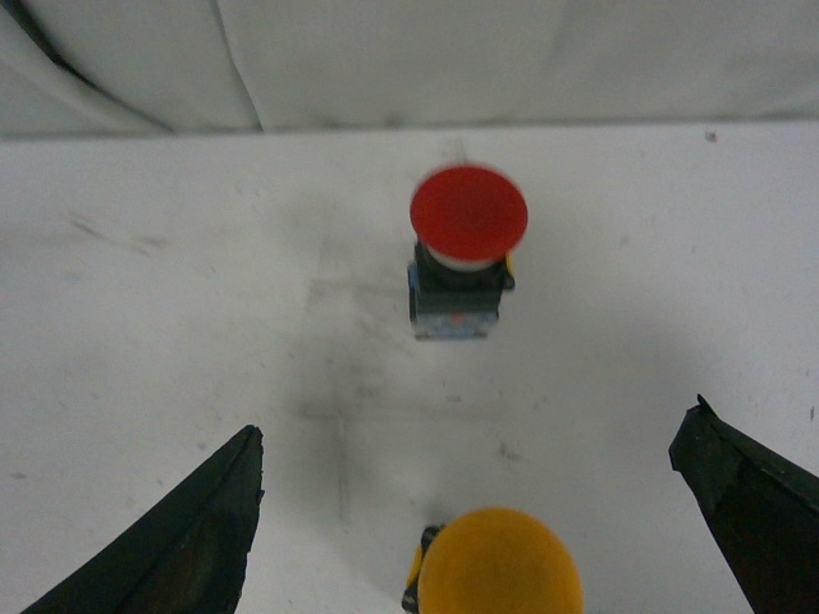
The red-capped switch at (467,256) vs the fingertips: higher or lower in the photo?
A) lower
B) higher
B
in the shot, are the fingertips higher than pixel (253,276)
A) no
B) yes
A
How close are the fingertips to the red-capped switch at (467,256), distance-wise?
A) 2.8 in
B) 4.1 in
A
